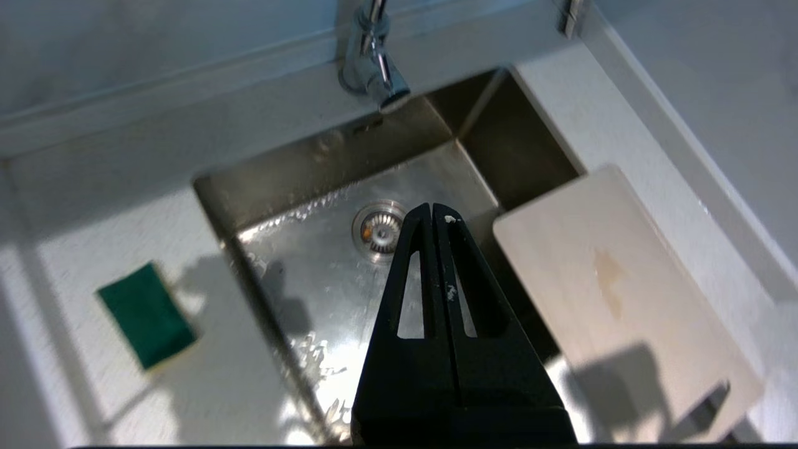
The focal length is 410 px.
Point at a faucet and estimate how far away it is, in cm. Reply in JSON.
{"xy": [370, 75], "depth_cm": 47.5}
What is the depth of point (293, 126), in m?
0.510
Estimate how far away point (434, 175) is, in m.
0.779
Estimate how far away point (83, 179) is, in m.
0.424
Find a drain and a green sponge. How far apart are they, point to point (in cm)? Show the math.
Drain: pixel (378, 219), depth ≈ 73.0 cm
Green sponge: pixel (137, 298), depth ≈ 38.8 cm
Gap in the image plane ≈ 23.1 cm
Depth gap = 73.0 − 38.8 = 34.2 cm
Distance = √(gap in the image plane² + depth gap²) = √(23.1² + 34.2²) = 41.3 cm
